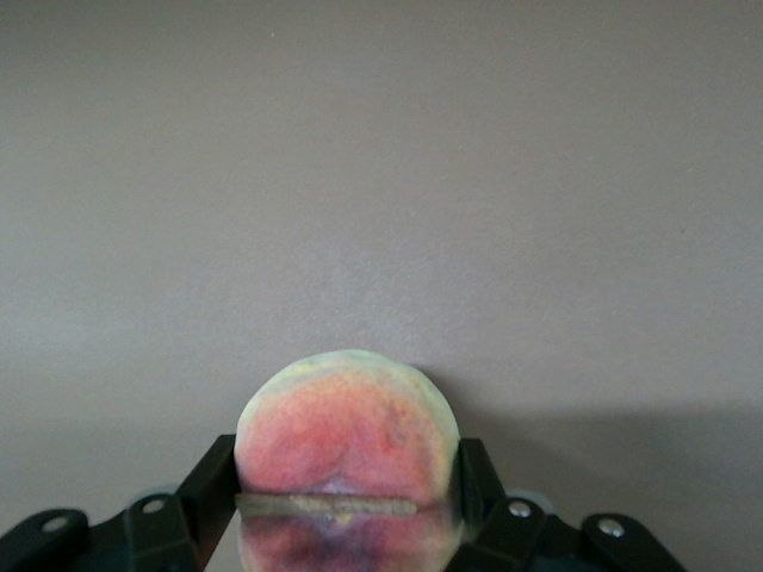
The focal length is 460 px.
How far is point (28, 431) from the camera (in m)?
0.239
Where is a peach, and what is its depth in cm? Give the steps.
Pixel: (351, 422)
Edge pixels: (236, 461), (453, 461)
Size in pixels = 453 − 236 = 217 px
Actual size ≈ 6.3 cm
Depth = focal length × actual size / size in pixels = 460 × 6.3 / 217 = 13.4 cm
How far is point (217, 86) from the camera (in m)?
0.252
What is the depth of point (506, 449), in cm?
18.4
